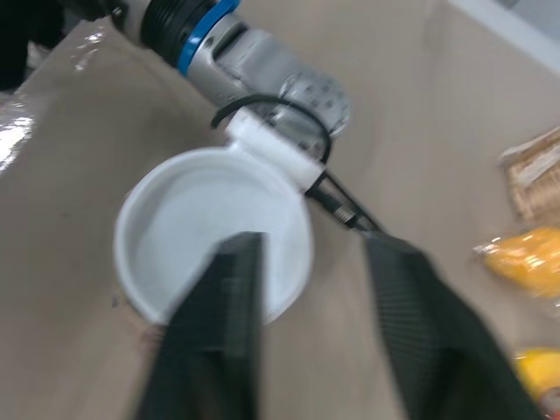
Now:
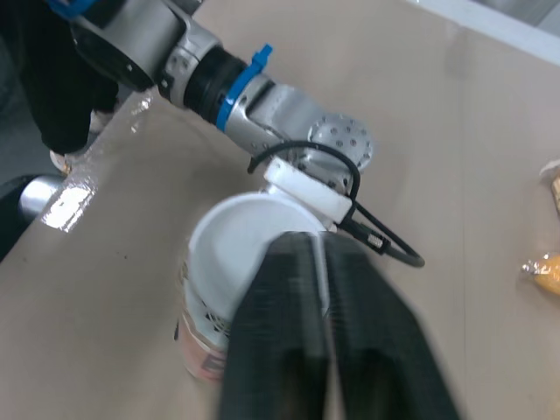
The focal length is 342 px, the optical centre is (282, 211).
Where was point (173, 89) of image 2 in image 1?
[128, 20]
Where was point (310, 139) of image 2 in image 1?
[282, 95]
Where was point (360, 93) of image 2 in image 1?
[335, 56]
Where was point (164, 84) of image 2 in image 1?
[117, 12]
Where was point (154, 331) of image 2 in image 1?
[95, 296]
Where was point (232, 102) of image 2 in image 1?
[197, 43]
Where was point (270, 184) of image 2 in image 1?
[235, 140]
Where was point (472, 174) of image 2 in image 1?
[438, 153]
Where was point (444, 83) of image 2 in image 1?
[420, 57]
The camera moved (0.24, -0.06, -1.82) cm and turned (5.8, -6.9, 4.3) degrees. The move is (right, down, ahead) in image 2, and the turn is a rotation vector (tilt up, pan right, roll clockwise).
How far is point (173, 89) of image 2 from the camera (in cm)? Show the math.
In image 1: (128, 20)
Lens distortion: small
Corrected for the turn = (128, 20) rotated by (-5.8, 6.9, -4.3) degrees = (170, 80)
Shift in y = 80 - 89 = -9 px, too small to triangulate
Depth by eye ~ 27.0 cm
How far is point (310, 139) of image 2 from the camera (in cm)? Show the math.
In image 1: (282, 95)
Lens distortion: small
Corrected for the turn = (282, 95) rotated by (-5.8, 6.9, -4.3) degrees = (316, 131)
Shift in y = 131 - 139 = -8 px, too small to triangulate
Depth by eye ~ 25.6 cm
